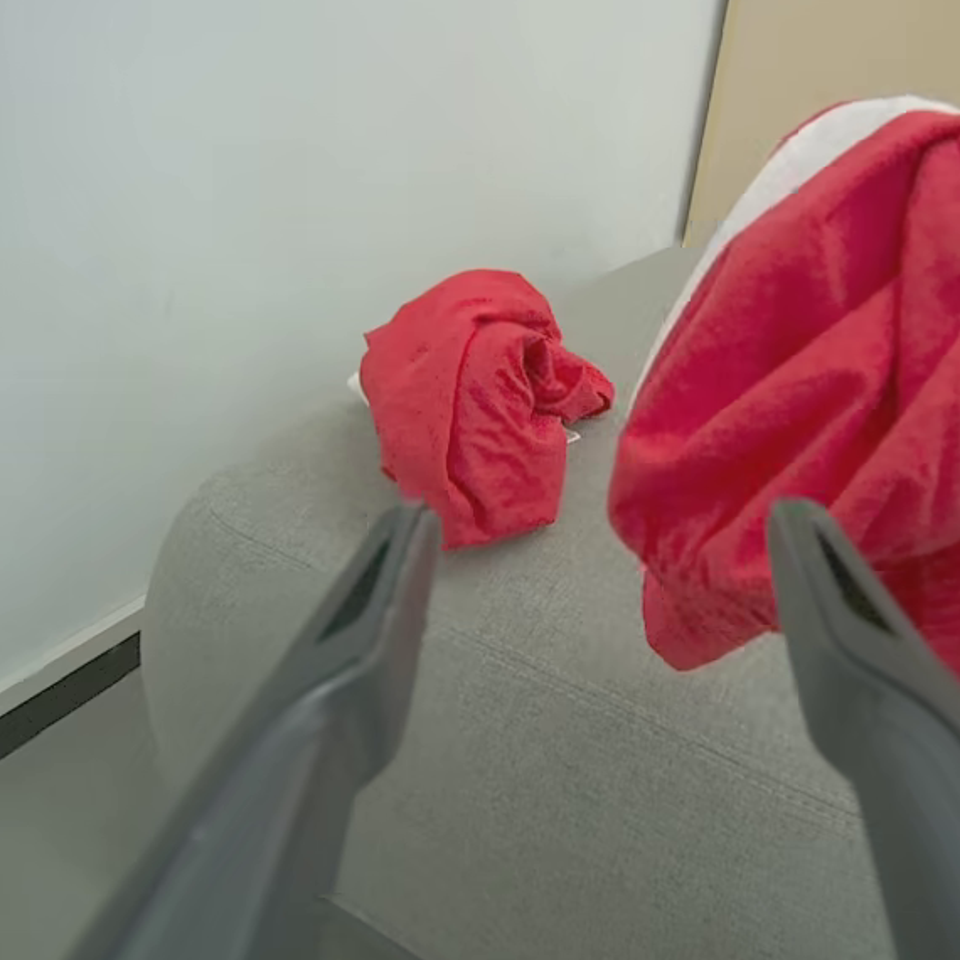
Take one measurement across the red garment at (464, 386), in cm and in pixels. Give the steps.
Physical span ≈ 14.7 cm
Opposite edges: (402, 307), (559, 505)
Span in the image = √((559 − 402)² + (505 − 307)²) = 253 px
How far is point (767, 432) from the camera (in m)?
0.181
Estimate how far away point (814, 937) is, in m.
0.358
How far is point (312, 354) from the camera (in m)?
0.870
